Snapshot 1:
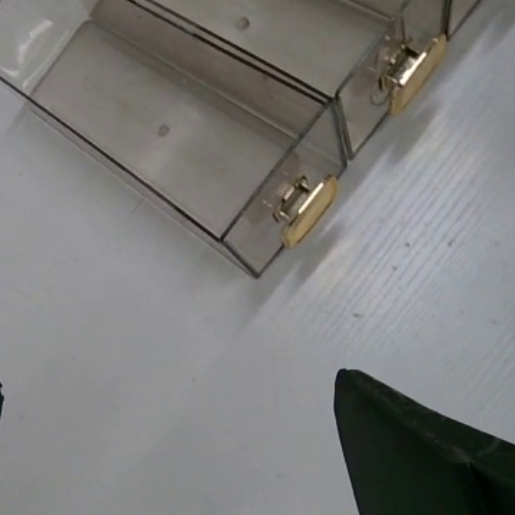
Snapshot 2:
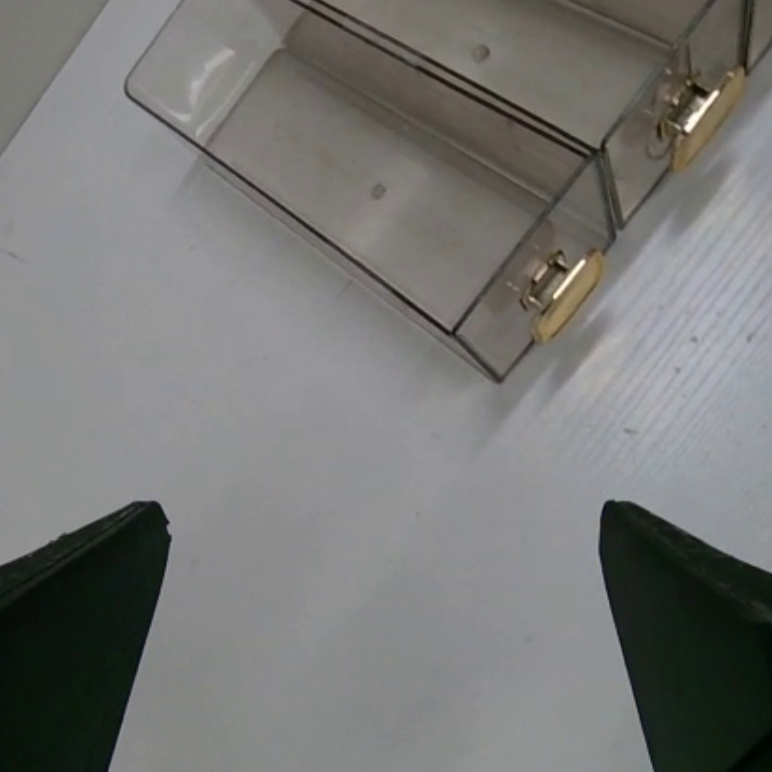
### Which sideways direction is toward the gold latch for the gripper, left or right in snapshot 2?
Right

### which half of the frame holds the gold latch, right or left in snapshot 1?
Right

